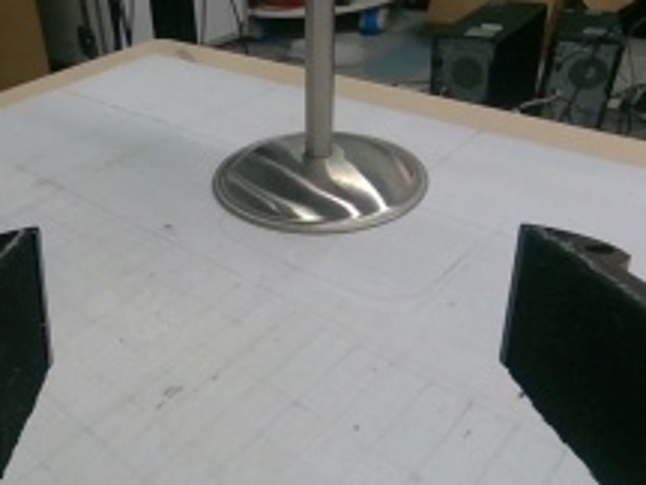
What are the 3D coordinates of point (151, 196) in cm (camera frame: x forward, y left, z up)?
(44.6, 12.2, 3.3)

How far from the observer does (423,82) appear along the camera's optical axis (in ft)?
8.556

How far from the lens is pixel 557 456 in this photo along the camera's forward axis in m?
0.272

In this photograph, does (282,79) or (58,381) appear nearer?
(58,381)

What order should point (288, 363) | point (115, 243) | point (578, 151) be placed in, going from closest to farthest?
1. point (288, 363)
2. point (115, 243)
3. point (578, 151)

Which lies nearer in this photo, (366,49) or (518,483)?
(518,483)

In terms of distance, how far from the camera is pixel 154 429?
0.897 ft

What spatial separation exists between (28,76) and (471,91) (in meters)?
1.378

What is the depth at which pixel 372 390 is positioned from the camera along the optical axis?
29.8cm

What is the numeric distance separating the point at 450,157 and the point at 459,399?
0.791ft

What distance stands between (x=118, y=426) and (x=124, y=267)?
12.3 cm

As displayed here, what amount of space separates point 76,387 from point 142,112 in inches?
13.68

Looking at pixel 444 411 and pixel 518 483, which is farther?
pixel 444 411

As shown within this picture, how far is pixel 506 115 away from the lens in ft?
1.846

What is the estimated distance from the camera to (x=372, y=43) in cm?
304.5

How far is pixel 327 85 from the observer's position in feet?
1.398

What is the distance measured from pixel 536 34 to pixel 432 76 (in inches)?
12.98

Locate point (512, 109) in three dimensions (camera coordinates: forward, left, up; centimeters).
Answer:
(196.7, -52.6, 37.9)

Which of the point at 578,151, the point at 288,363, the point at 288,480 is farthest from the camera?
the point at 578,151

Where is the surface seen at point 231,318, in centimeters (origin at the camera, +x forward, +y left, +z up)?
(33.7, 4.8, -4.0)

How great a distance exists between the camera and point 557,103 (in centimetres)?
188.1

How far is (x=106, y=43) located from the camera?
7.580 ft

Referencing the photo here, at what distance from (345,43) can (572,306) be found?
310.9cm
